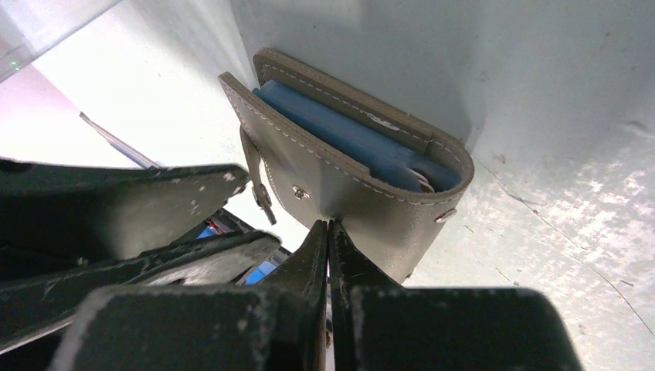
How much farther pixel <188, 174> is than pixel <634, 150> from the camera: 7.5 centimeters.
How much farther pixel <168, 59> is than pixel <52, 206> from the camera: 3.8 centimeters.
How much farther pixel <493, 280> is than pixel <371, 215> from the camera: 3.1 centimeters.
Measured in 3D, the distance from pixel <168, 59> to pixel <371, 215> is 12.3 centimeters.
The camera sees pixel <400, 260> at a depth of 11.5 centimeters.
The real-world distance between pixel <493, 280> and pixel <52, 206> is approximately 16.2 centimeters.
